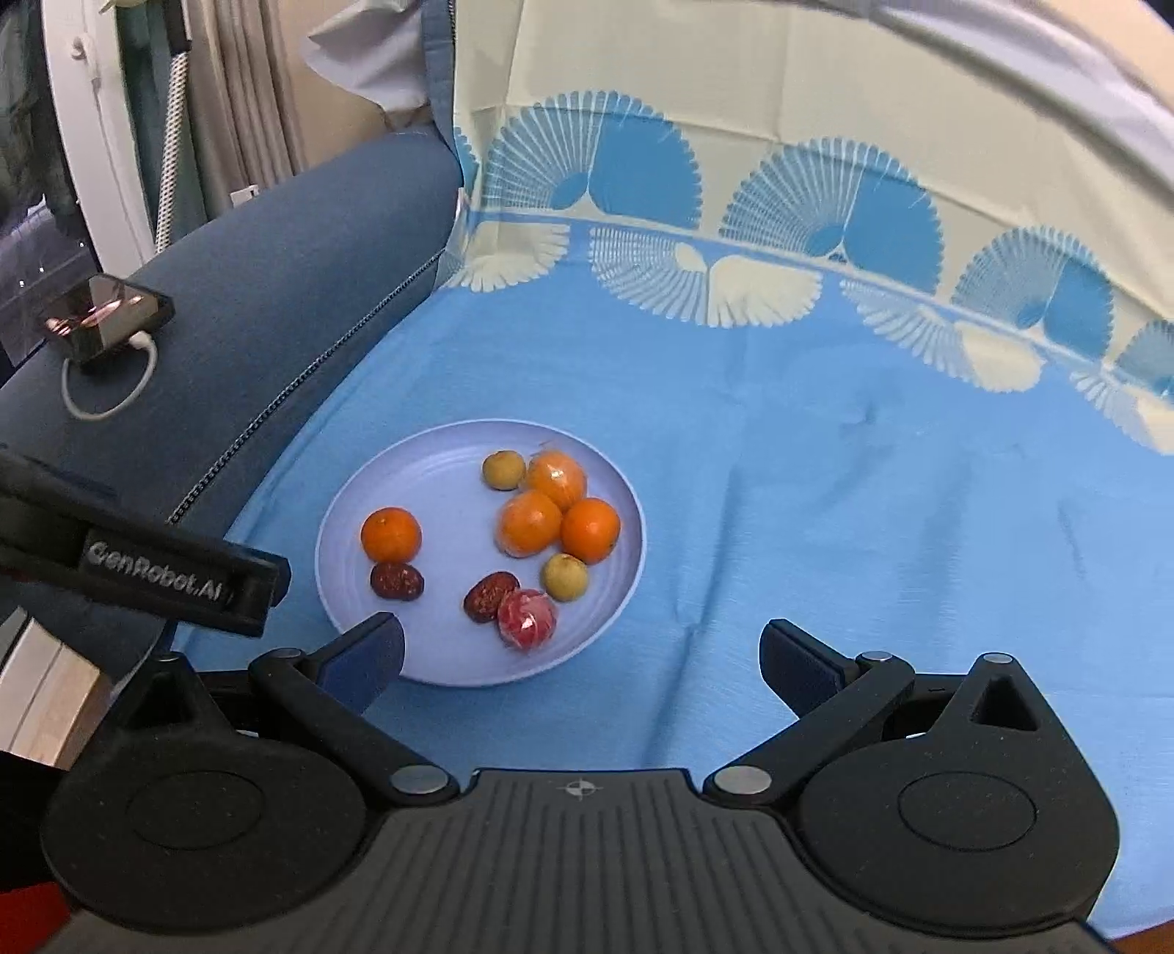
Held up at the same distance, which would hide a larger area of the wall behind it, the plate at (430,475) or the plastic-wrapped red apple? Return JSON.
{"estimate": "the plate"}
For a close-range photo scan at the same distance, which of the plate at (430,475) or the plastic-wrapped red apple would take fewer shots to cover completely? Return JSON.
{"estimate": "the plastic-wrapped red apple"}
